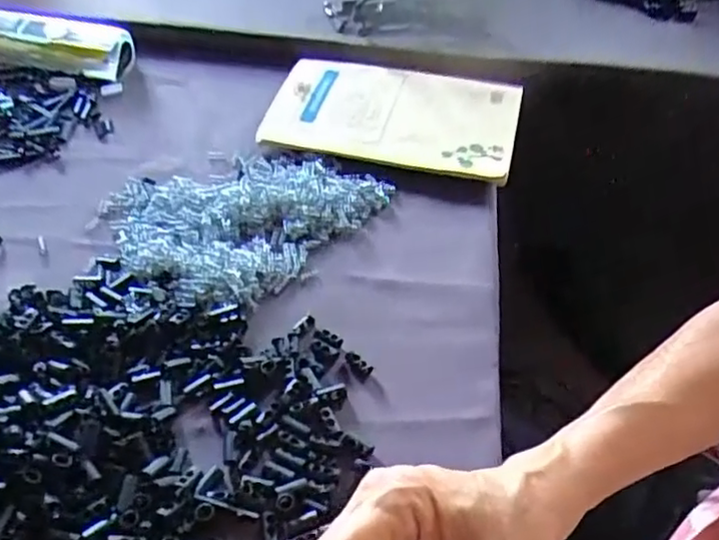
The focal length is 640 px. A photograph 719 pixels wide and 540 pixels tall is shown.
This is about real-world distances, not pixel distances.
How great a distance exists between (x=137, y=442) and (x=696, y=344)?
311 millimetres

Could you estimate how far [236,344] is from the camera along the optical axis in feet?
1.321

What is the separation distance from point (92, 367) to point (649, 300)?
28.58 inches

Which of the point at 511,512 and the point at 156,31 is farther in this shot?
the point at 156,31

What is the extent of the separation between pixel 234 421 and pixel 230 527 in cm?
6.2

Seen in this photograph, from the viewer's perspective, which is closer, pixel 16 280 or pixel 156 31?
pixel 16 280

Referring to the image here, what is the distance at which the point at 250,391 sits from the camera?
0.383 m

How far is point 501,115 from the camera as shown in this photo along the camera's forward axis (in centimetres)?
57.6

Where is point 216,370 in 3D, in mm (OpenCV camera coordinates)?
(-87, 62, 393)

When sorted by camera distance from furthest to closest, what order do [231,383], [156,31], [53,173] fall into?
[156,31] → [53,173] → [231,383]

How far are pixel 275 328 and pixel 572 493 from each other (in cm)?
22.0

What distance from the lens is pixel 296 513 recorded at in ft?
1.086

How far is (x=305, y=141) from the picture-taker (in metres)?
0.542

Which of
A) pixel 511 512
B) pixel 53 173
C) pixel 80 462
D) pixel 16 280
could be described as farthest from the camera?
pixel 53 173

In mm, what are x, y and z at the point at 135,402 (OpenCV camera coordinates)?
(-131, 78, 378)

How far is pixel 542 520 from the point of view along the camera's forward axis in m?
0.247

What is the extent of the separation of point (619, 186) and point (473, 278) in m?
0.361

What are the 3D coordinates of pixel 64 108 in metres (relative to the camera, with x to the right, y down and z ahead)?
(-0.255, -0.139, 0.584)

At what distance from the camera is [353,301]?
1.441ft

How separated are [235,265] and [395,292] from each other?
111 mm

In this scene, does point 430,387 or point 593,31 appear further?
point 593,31

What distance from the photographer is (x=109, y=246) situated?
47.3 centimetres

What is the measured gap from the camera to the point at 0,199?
50.8cm
